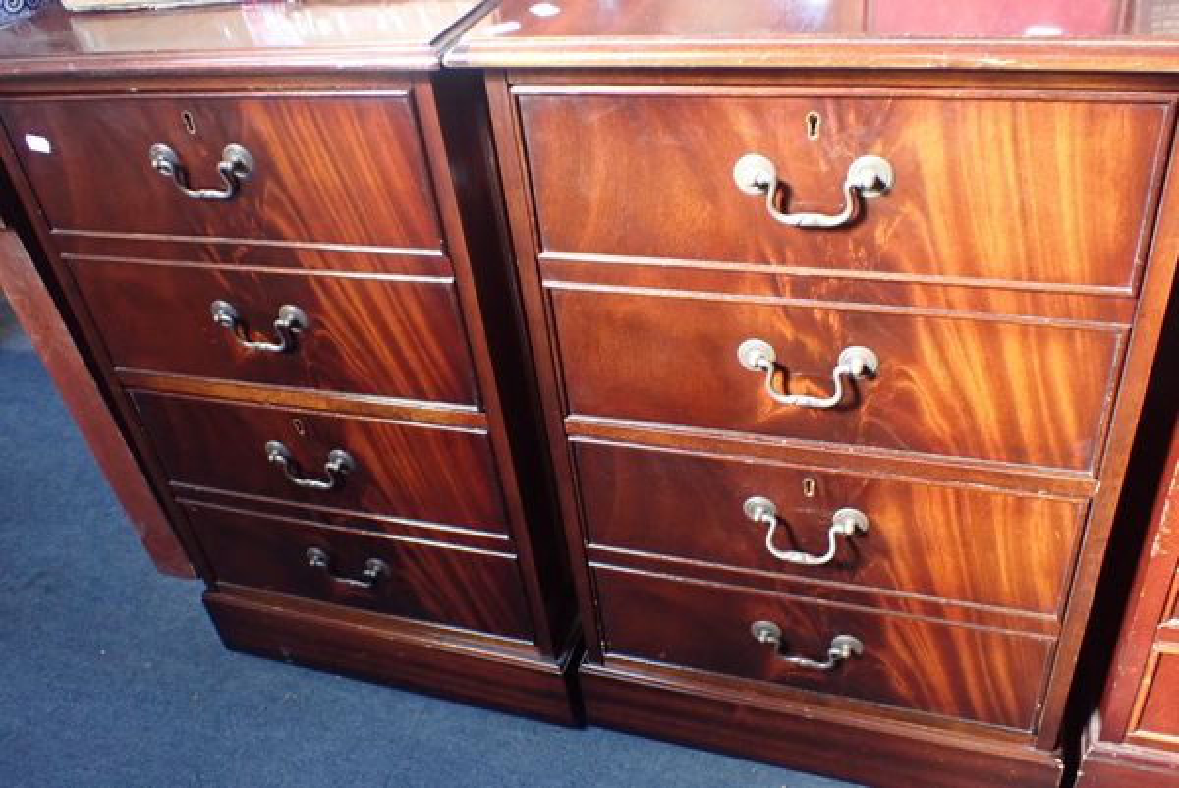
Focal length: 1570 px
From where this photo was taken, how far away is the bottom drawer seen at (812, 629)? 1.471 meters
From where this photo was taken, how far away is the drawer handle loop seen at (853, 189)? 1.188 meters
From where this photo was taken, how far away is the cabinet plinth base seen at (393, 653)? 1.689 meters
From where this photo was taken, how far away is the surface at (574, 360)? 1.364 meters
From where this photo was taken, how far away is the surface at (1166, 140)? 1.113 meters
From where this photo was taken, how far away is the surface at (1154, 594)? 1.329 meters
